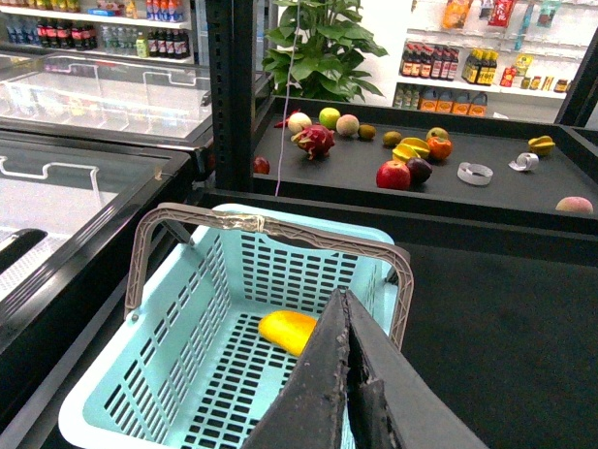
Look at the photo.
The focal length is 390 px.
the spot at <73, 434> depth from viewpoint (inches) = 12.6
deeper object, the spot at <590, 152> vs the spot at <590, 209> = spot at <590, 152>
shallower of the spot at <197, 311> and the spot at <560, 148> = spot at <197, 311>
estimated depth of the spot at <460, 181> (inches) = 47.2
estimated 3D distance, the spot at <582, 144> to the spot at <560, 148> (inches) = 4.4
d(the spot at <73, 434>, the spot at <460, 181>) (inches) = 45.7
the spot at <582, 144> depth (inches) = 54.1
